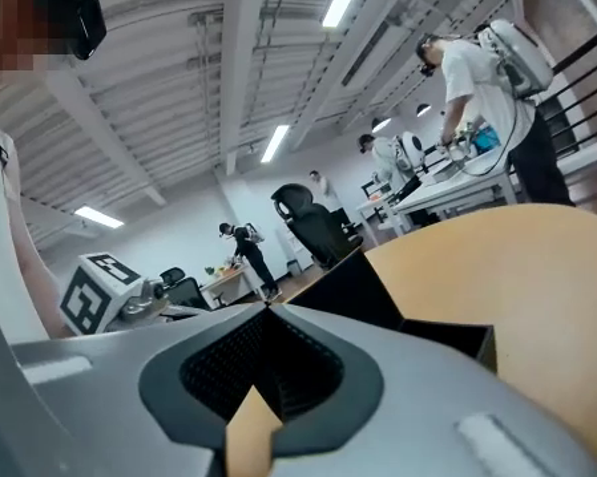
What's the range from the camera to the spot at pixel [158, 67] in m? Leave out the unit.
1.30
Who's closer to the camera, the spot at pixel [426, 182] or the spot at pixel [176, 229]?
spot at pixel [426, 182]
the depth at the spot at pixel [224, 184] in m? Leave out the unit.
4.18
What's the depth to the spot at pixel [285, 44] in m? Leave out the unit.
1.94
